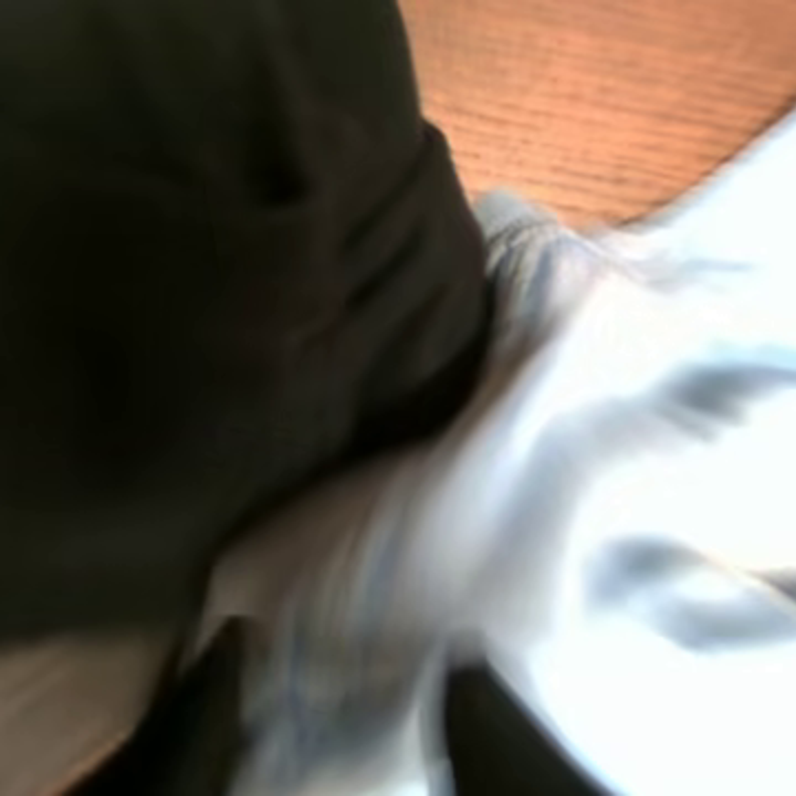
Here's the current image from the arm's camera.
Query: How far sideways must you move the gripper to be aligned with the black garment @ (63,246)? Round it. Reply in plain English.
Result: From here, 4 centimetres left.
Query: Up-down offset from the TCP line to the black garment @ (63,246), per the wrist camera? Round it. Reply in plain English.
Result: A correction of 5 centimetres up.
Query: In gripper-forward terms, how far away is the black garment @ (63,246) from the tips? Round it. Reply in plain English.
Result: I'd say 3 centimetres.
